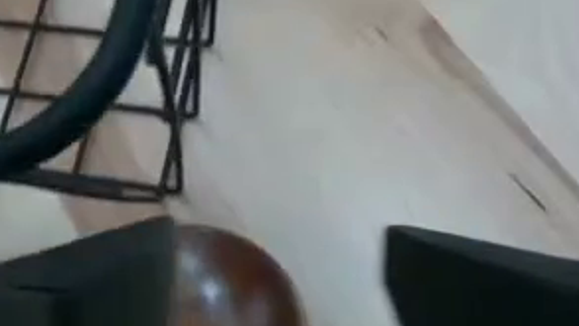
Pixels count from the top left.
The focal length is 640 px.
the spot at (115,182) depth estimate	196 millimeters
deeper object, the spot at (6,143) vs the spot at (522,40)	the spot at (522,40)
the spot at (2,151) depth value	67 millimeters
farther from viewpoint the spot at (275,269) vs the spot at (412,275)	the spot at (275,269)
the spot at (522,40) to the spot at (115,182) straight line	135 millimeters
